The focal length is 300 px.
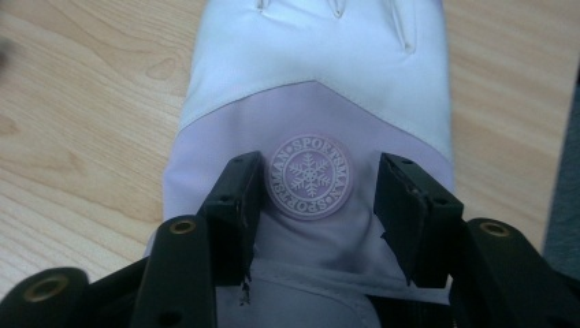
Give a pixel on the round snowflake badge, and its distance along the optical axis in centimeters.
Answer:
(311,176), 9.5 centimeters

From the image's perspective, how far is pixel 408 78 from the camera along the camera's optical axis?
0.103 meters

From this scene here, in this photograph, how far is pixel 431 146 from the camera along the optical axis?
0.326 ft

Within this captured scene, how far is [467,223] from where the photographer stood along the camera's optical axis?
2.66 inches

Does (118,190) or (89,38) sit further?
(89,38)

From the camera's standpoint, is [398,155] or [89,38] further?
[89,38]

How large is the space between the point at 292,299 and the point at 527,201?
112 millimetres

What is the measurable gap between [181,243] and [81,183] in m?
0.092

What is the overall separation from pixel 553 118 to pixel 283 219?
144 millimetres

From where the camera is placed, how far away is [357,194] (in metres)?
0.098

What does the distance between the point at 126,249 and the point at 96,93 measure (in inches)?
3.00

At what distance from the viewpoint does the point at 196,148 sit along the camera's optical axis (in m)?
0.098

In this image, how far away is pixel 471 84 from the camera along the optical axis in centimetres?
14.8

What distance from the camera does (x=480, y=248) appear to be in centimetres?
6.0

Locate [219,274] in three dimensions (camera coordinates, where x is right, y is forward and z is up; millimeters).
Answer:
(-17, 75, -28)

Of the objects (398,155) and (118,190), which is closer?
(398,155)

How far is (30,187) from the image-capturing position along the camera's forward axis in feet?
0.404

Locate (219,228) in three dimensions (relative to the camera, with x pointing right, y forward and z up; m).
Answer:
(-0.017, 0.071, -0.015)
